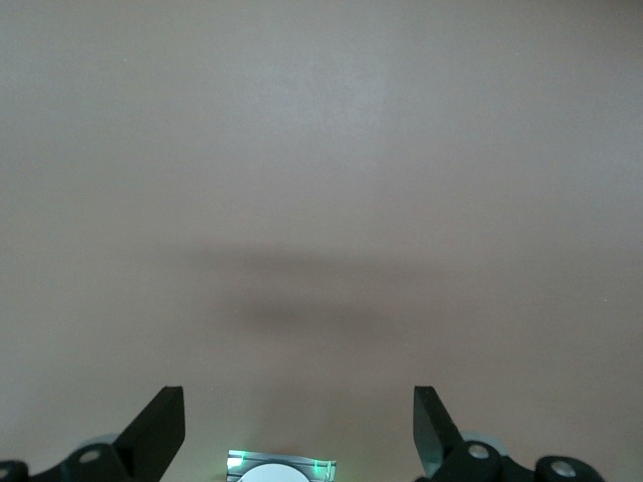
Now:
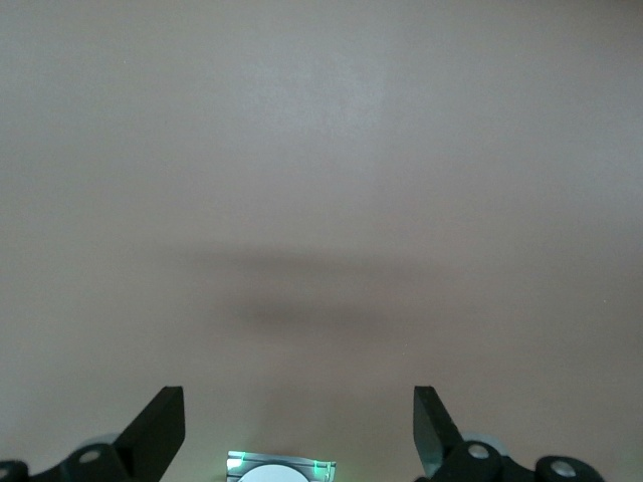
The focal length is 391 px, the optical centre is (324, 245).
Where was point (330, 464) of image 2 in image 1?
[330, 463]
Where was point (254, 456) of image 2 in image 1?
[255, 455]
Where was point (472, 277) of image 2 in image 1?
[473, 277]
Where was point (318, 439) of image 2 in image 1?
[319, 438]
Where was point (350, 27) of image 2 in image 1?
[351, 26]
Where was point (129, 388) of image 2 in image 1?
[128, 387]
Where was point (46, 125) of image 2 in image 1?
[46, 123]
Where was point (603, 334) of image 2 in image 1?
[604, 334]
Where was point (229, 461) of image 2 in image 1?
[229, 460]
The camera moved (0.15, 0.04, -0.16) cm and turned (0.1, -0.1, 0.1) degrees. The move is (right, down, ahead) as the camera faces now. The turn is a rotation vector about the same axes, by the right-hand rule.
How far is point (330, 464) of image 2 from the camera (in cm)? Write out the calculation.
Match in image 1: (330, 463)
Lens distortion: small
With the camera's turn undone = (330, 463) rotated by (-0.1, 0.1, -0.1) degrees = (331, 464)
Parallax in x = 331 - 330 = 1 px, too small to triangulate
Estimated depth ≈ 70.4 cm
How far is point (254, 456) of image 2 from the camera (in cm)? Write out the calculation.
Match in image 1: (255, 455)
Lens distortion: small
With the camera's turn undone = (255, 455) rotated by (-0.1, 0.1, -0.1) degrees = (256, 456)
Parallax in x = 256 - 254 = 2 px, too small to triangulate
Estimated depth ≈ 69.9 cm
